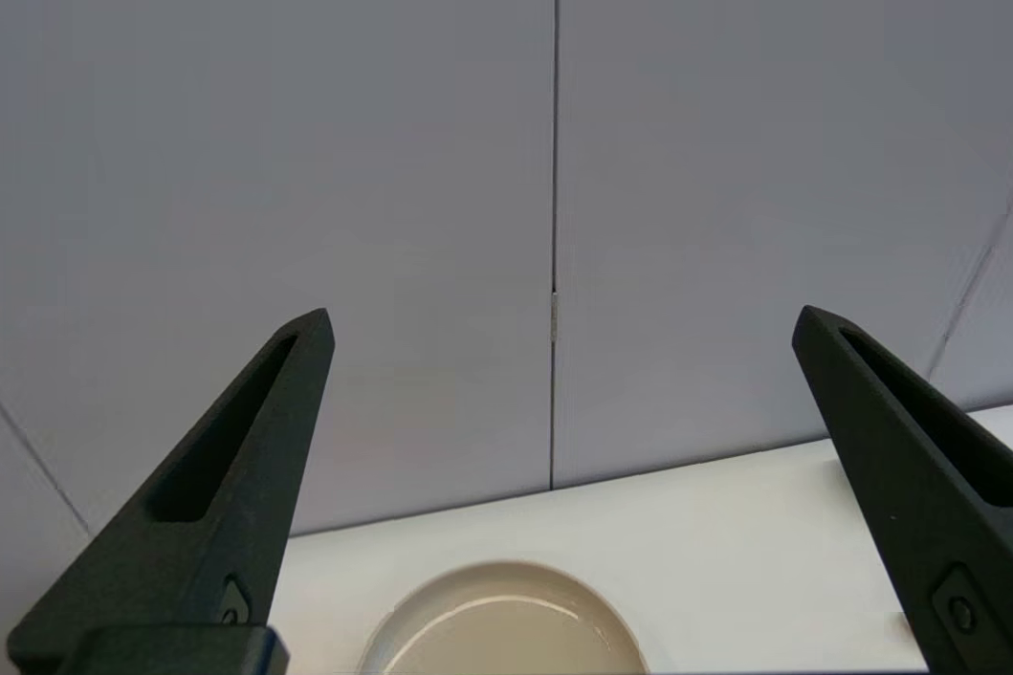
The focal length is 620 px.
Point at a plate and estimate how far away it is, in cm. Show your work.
Location: (502, 625)
Edges: (383, 620), (619, 618)
Apparent span = sqrt((619 - 383)^2 + (620 - 618)^2) = 236 px
True span: about 18.3 cm
Distance from the camera = focal length * true span / apparent span = 620 * 18.3 / 236 = 48.1 cm
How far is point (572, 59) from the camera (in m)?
0.358
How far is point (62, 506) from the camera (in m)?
0.486
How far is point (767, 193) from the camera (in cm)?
44.7
